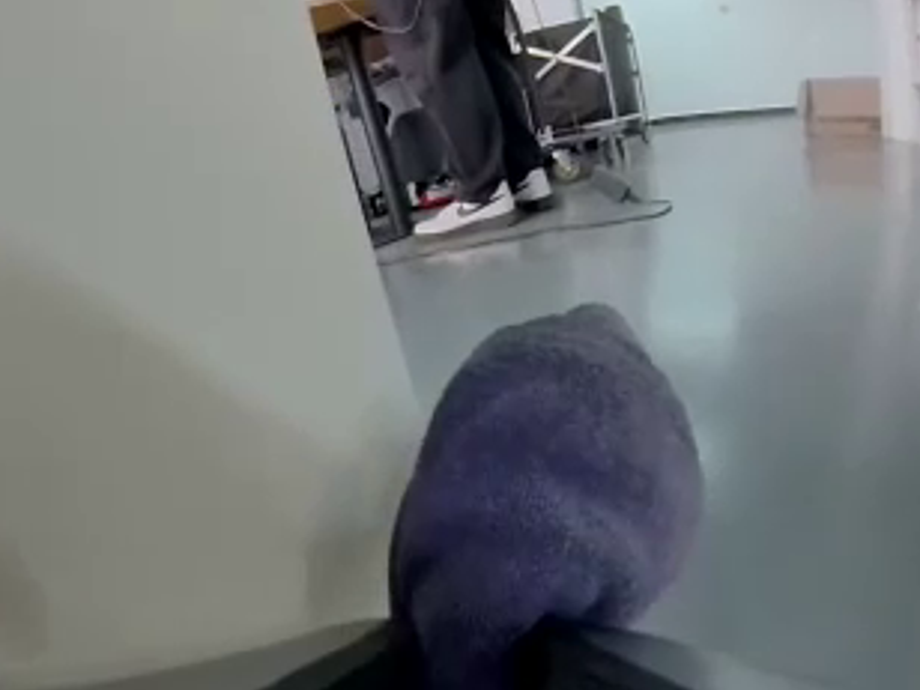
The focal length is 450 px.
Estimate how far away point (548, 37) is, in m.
1.998
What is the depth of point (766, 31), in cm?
324.3
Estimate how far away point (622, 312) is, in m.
0.555
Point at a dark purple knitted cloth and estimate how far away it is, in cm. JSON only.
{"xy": [557, 488], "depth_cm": 7.4}
